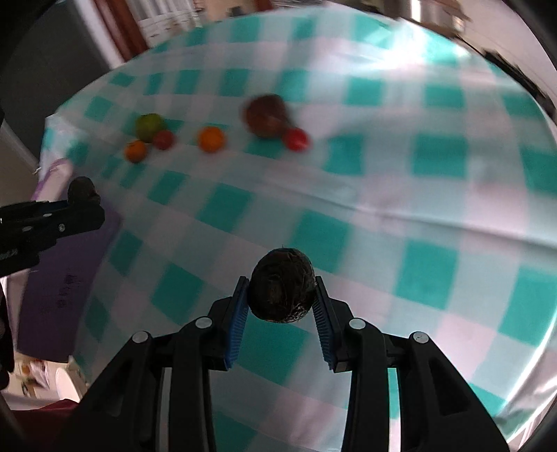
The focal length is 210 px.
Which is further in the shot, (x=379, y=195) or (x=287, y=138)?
(x=287, y=138)

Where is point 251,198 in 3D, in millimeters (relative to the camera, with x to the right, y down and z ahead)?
(-33, -37, 252)

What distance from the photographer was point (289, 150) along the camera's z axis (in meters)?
0.278

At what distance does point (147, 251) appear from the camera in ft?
0.806

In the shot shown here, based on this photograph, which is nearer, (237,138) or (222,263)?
(222,263)

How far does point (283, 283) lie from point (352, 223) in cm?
13.7

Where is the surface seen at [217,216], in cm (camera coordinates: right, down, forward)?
(-7.4, -1.5, 24.9)

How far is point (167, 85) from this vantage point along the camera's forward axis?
34.7 cm

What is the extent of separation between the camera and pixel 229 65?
0.304 m

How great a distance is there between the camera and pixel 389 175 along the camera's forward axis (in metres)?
0.194

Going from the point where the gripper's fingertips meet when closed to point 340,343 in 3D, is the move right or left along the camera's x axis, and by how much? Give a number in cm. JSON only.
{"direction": "right", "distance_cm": 2.2}

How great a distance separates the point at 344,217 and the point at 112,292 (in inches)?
12.68

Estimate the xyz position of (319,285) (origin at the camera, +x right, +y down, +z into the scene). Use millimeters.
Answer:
(22, 30, 112)

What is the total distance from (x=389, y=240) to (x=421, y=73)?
0.247 metres

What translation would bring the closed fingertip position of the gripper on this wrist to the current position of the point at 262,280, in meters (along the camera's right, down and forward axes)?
(-0.010, -0.010, -0.021)

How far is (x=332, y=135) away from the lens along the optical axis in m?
0.265

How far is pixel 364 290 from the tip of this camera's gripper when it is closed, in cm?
9.8

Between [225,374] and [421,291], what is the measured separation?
0.201 metres

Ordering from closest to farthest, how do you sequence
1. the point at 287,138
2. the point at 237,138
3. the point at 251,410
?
the point at 251,410 → the point at 287,138 → the point at 237,138

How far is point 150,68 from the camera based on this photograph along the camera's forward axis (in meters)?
0.339

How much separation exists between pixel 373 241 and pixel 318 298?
0.127 metres

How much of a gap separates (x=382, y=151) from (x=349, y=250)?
0.365ft

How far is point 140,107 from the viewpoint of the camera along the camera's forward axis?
1.191 feet

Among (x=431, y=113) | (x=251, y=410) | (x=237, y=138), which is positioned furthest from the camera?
(x=237, y=138)

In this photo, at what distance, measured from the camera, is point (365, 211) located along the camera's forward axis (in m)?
0.217

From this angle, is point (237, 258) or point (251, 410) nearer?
point (251, 410)

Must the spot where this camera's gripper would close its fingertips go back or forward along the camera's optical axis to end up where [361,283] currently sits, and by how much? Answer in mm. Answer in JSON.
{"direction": "forward", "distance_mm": 59}
